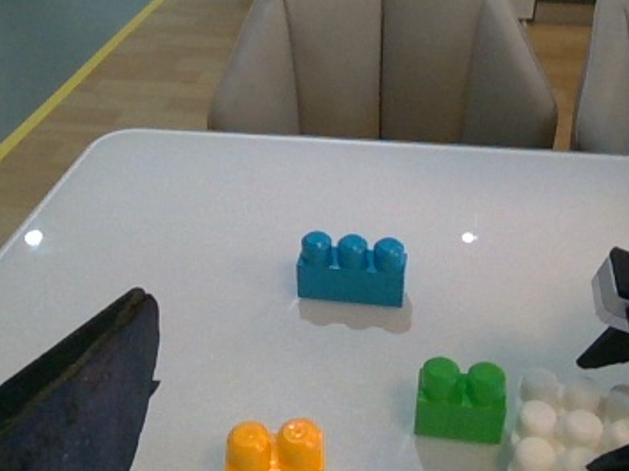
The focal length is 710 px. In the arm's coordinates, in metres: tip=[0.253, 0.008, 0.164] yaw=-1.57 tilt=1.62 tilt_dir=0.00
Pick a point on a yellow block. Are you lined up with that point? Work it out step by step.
Yellow block: at (275, 464)
Where the gripper would land, going straight down: below the picture
Error right in the picture ≈ -0.064 m
Error up in the picture ≈ 0.226 m
Picture right, in the arm's axes = (cos(yaw), sin(yaw)) = (cos(-1.57), sin(-1.57)) = (0.001, -1.000)
Picture up, in the arm's axes = (-sin(yaw), cos(yaw)) = (1.000, 0.001)
Move = error right · picture right + error up · picture up = -0.064 · (0.001, -1.000) + 0.226 · (1.000, 0.001) = (0.226, 0.064) m
New position = tip + move = (0.253, 0.008) + (0.226, 0.064) = (0.479, 0.072) m
Distance to move = √(0.226² + 0.064²) = 0.235 m
Lined up (within 0.02 m)? 0.235 ≥ 0.02, so no
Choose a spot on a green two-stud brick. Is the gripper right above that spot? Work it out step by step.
Green two-stud brick: at (463, 401)
Where the gripper would land, going straight down: below the picture
Error right in the picture ≈ 0.059 m
Error up in the picture ≈ 0.280 m
Picture right, in the arm's axes = (cos(yaw), sin(yaw)) = (cos(-1.57), sin(-1.57)) = (0.001, -1.000)
Picture up, in the arm's axes = (-sin(yaw), cos(yaw)) = (1.000, 0.001)
Move = error right · picture right + error up · picture up = 0.059 · (0.001, -1.000) + 0.280 · (1.000, 0.001) = (0.280, -0.059) m
New position = tip + move = (0.253, 0.008) + (0.280, -0.059) = (0.533, -0.051) m
Distance to move = √(0.280² + (-0.059)²) = 0.286 m
Lined up (within 0.02 m)? 0.286 ≥ 0.02, so no
